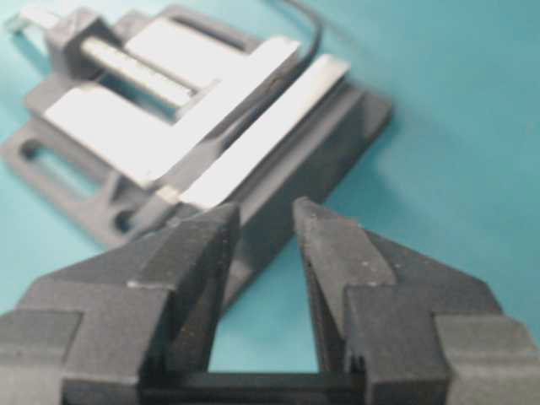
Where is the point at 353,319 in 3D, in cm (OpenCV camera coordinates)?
(1.3, 1.6, 8.1)

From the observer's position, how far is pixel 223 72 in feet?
0.97

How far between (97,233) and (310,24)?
199mm

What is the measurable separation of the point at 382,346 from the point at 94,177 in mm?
254

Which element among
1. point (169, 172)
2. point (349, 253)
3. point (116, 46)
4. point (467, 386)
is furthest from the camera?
point (116, 46)

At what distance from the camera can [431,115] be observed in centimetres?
31.8

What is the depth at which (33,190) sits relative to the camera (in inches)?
12.28

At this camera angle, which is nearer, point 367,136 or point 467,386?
point 467,386

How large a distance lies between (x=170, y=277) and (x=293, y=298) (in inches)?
7.15

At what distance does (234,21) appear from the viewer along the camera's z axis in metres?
0.38

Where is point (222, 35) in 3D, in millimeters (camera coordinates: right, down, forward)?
(-28, -109, 343)

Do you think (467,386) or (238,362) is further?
(238,362)

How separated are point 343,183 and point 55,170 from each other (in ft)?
0.54

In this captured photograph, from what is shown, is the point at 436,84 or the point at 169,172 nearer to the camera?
the point at 169,172

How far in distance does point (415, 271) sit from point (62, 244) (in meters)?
0.24

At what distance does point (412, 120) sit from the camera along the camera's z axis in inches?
12.53

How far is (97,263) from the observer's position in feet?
0.32

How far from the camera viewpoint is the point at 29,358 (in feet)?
0.23

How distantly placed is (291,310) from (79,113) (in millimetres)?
155

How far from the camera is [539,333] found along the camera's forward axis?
0.24m

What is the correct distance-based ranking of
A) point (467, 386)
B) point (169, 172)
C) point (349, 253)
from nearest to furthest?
point (467, 386), point (349, 253), point (169, 172)

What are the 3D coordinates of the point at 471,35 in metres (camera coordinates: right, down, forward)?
(0.129, -0.110, 0.345)

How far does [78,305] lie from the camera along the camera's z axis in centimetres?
8.2
